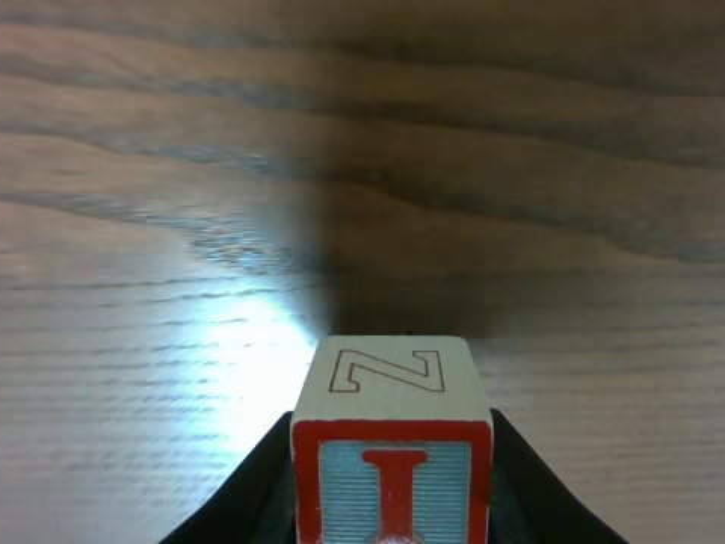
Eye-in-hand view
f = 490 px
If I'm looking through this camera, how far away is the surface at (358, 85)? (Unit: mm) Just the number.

98

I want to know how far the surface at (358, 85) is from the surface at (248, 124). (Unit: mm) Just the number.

24

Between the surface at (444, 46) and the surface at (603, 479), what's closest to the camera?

surface at (444, 46)

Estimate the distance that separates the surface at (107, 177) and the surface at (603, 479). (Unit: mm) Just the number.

140

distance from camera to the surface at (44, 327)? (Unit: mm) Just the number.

117

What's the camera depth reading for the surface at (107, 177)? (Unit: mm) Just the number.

106

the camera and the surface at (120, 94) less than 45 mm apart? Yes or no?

No

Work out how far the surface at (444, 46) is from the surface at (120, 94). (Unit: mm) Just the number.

66

